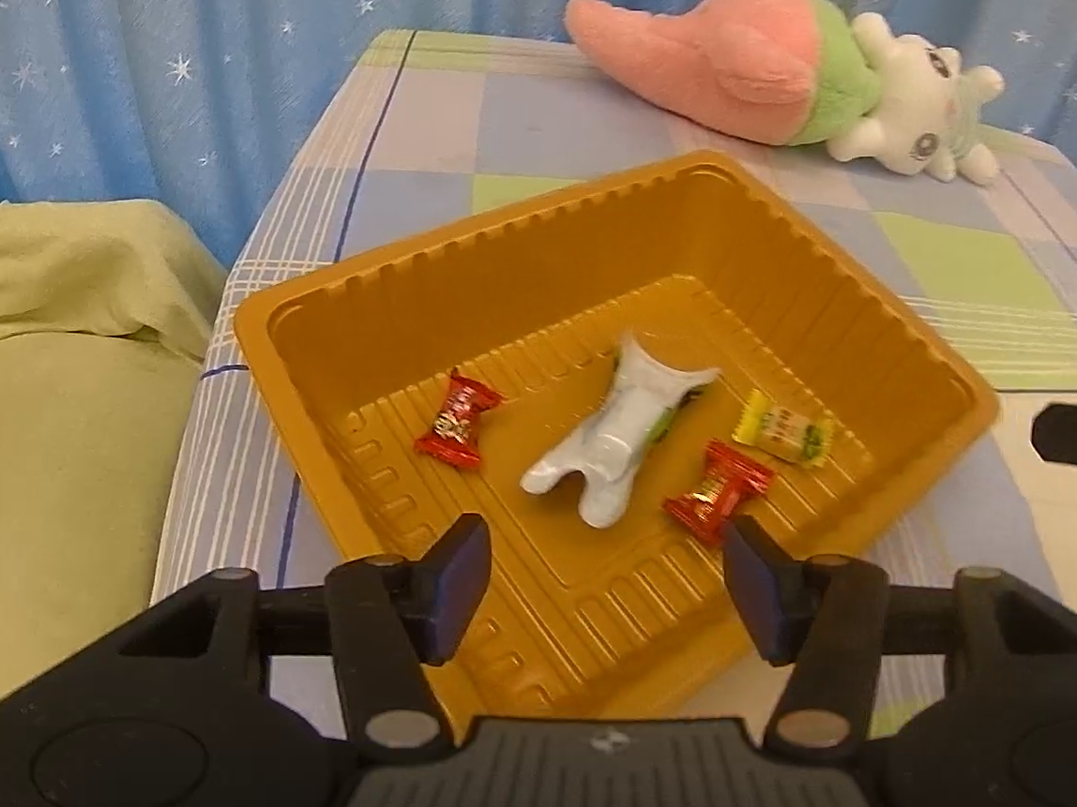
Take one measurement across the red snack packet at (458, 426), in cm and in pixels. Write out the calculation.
True size ≈ 3.8 cm
Endpoints: (443, 460), (480, 383)
Size in pixels = √((480 - 443)² + (460 - 383)²) = 85 px
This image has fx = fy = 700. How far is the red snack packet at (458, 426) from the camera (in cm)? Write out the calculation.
Depth = focal length · true size / size in pixels = 700 · 3.8 / 85 = 31.3 cm
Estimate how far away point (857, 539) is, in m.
0.231
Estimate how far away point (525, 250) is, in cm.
32.5
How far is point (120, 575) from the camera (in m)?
0.538
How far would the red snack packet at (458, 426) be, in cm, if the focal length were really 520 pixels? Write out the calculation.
Depth = focal length · true size / size in pixels = 520 · 3.8 / 85 = 23.2 cm
